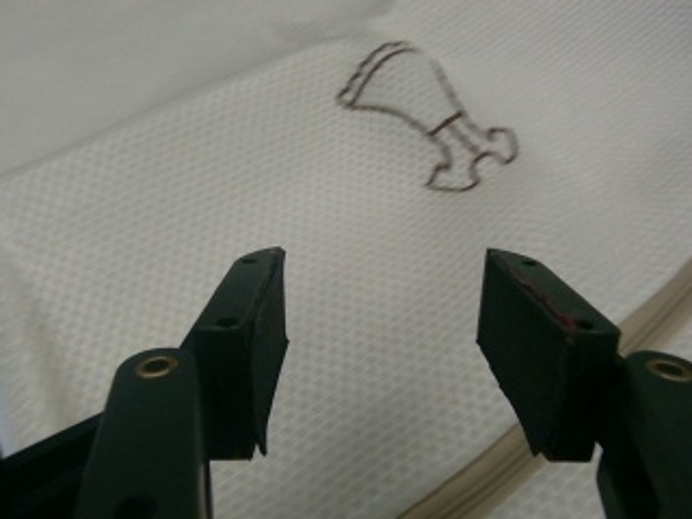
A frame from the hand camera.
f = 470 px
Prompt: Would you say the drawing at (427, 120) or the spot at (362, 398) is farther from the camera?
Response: drawing at (427, 120)

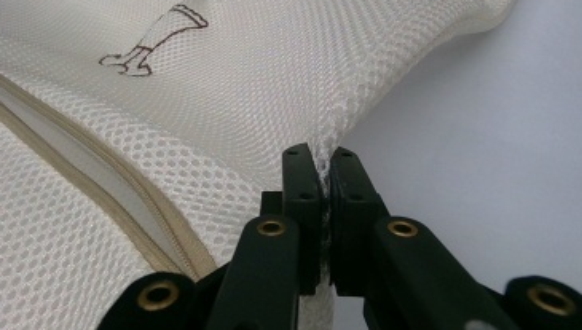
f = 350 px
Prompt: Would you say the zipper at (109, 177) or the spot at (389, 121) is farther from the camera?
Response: spot at (389, 121)

